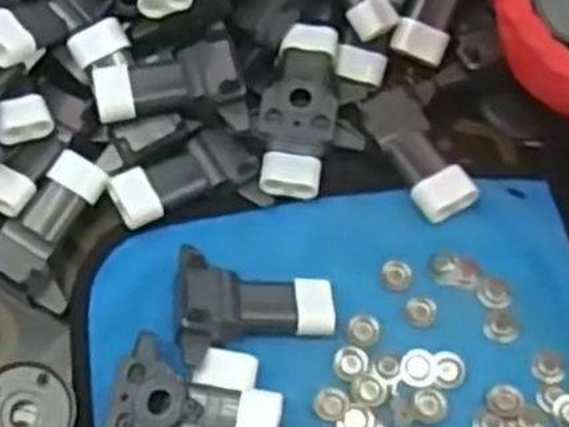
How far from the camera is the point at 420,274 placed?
1.338 feet

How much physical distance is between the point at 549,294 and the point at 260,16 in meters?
0.17

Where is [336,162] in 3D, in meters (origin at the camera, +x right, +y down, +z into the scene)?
(0.022, -0.023, 0.414)

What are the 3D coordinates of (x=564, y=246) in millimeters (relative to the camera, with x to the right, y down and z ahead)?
(120, 14, 416)

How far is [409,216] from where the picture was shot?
0.41 metres

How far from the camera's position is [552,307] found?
0.41 metres

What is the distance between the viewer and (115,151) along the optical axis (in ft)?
1.35

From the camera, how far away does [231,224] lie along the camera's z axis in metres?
0.41

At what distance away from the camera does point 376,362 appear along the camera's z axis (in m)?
0.39

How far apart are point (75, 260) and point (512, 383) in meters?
0.19

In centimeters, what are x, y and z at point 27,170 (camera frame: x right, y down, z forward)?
(-11.5, -1.9, 40.9)

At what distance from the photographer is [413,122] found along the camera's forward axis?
425 millimetres

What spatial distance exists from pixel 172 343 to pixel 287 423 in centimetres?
5.8

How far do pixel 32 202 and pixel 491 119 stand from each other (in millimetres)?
216

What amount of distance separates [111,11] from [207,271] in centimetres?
13.1

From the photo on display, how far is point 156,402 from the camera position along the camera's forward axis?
1.172 ft

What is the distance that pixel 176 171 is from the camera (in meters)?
0.41

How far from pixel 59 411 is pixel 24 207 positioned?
0.09 m
